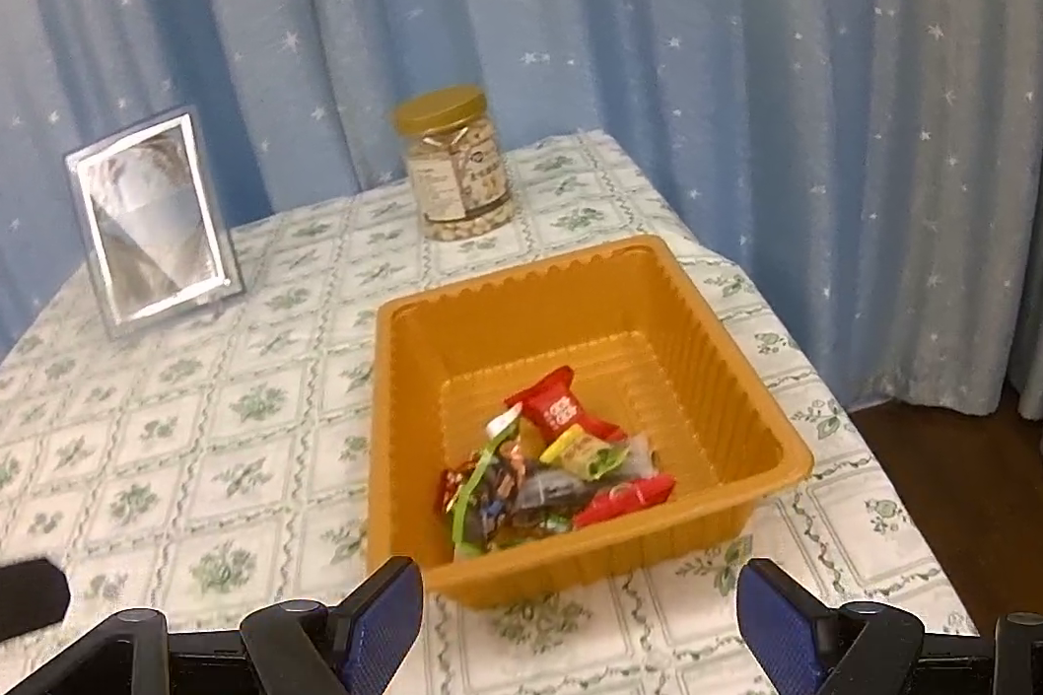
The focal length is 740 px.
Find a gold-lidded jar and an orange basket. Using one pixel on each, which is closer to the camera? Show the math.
Gold-lidded jar: at (458, 177), depth ≈ 69.8 cm
Orange basket: at (617, 312), depth ≈ 54.9 cm
Depths: 54.9 < 69.8
Answer: orange basket
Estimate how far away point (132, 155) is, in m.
0.654
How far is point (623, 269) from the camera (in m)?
0.538
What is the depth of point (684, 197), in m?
1.124
